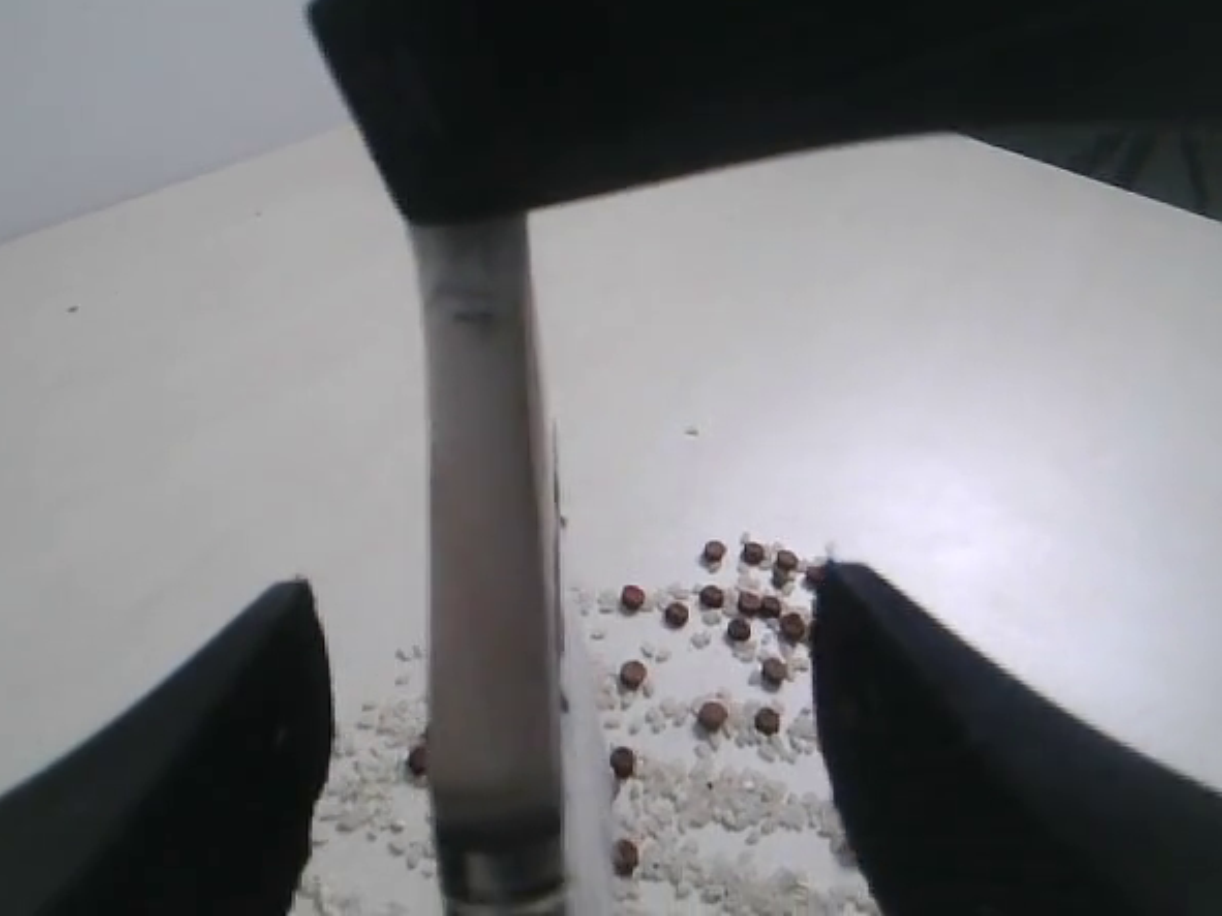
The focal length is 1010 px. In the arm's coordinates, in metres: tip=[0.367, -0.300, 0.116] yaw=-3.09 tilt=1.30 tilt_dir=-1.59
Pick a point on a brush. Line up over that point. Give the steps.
Brush: at (486, 544)
Going straight down, the gripper lands: below the image
Offset right in the image: about -0.015 m
Offset up in the image: about -0.015 m (measured in the arm's xy plane; from this camera angle, the point appears above the landing spot)
Image right, in the arm's axes = (cos(yaw), sin(yaw)) = (cos(-3.09), sin(-3.09)) = (-0.999, -0.052)
Image up, in the arm's axes = (-sin(yaw), cos(yaw)) = (0.052, -0.999)
Move = offset right * image right + offset up * image up = -0.015 * (-0.999, -0.052) + (-0.015) * (0.052, -0.999) = (0.014, 0.016) m
Target = tip + move = (0.367, -0.300) + (0.014, 0.016) = (0.381, -0.284) m
Length of the move = sqrt(0.014^2 + 0.016^2) = 0.021 m
Lined up to begin with (within 0.02 m)? 0.021 >= 0.02, so no
